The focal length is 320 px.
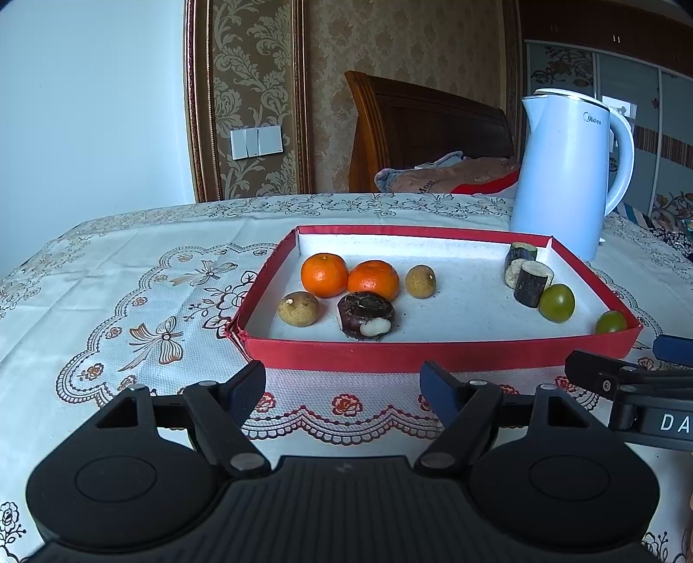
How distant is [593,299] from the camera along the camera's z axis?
255 millimetres

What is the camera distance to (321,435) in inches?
6.73

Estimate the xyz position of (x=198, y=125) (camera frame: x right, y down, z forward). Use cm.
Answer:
(-39.3, -44.2, 74.0)

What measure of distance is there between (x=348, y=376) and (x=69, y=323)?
0.299m

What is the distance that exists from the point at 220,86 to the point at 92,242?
56.8 centimetres

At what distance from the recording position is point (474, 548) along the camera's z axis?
35 mm

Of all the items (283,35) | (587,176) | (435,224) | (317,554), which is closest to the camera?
(317,554)

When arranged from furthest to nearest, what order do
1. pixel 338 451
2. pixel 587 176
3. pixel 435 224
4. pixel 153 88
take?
pixel 153 88, pixel 435 224, pixel 587 176, pixel 338 451

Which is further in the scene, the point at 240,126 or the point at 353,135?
the point at 353,135

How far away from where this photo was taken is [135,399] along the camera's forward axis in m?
0.074

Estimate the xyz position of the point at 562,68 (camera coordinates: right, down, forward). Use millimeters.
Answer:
(2335, -2334, 2235)

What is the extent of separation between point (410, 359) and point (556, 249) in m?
0.268

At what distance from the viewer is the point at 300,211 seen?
521mm

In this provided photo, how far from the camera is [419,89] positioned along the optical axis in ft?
4.343

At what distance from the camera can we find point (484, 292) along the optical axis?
11.51 inches

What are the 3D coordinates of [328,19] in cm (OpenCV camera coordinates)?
(-5.4, -101.7, 91.2)

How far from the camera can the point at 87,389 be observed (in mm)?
183

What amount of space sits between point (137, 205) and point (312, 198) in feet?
1.847

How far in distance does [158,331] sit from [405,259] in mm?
261

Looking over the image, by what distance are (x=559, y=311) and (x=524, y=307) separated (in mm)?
38

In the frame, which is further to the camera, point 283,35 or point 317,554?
point 283,35

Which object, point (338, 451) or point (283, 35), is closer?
point (338, 451)

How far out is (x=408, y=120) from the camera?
1.264m
